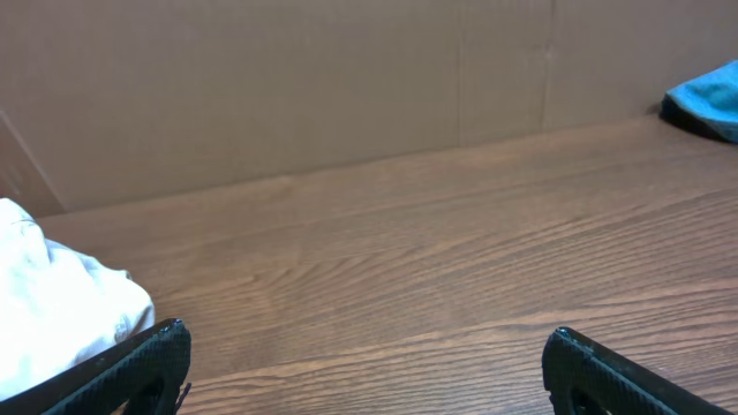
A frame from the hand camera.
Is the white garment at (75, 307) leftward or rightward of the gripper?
left
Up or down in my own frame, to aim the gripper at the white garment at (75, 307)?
down
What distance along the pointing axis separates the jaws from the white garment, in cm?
roughly 12.9 cm
